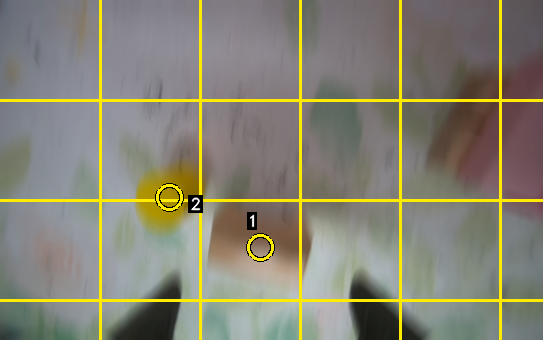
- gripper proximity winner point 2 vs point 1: Point 1.
